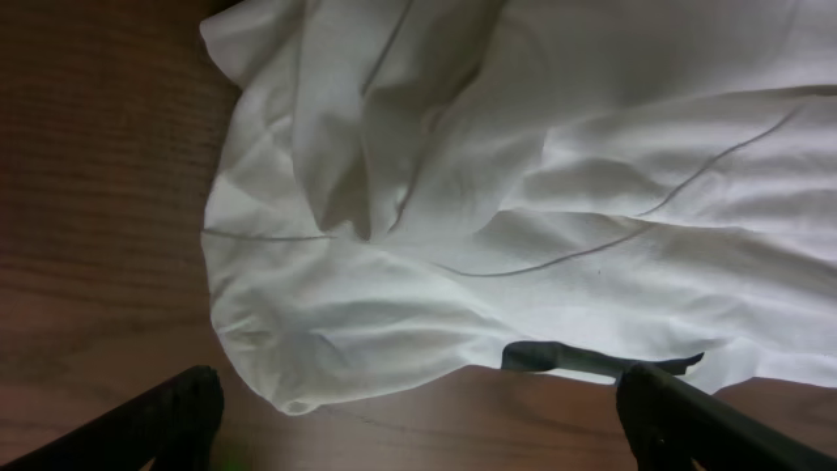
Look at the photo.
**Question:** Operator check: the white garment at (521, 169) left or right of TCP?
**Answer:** The white garment at (521, 169)? right.

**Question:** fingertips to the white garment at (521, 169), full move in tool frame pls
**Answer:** Move the gripper 0.021 m to the right, 0.047 m up and 0.011 m forward.

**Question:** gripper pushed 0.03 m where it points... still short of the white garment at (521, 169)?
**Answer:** nope

